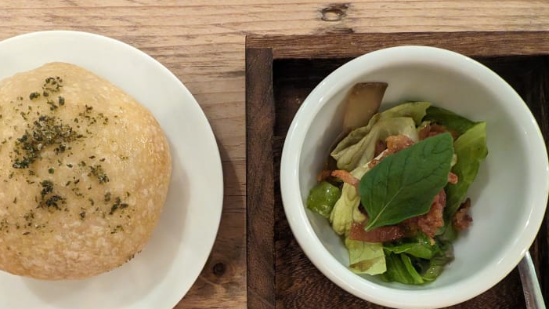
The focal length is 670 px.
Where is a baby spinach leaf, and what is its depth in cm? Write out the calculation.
Location: (406, 181)
Edges: (364, 227), (453, 140)
Size in pixels = sqrt((453 - 364)^2 + (227 - 140)^2) = 124 px
Real size: about 5.0 cm
Depth = focal length * real size / size in pixels = 670 * 5.0 / 124 = 27.0 cm
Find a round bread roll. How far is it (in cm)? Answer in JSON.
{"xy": [60, 174], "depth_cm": 30.7}
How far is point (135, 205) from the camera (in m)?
0.317
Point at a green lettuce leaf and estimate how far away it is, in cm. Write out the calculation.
Location: (465, 165)
Edges: (447, 220), (481, 121)
Size in pixels = sqrt((481 - 447)^2 + (220 - 121)^2) = 105 px
Real size: about 4.6 cm
Depth = focal length * real size / size in pixels = 670 * 4.6 / 105 = 29.4 cm
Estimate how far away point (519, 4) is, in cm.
37.3
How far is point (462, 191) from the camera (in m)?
0.301
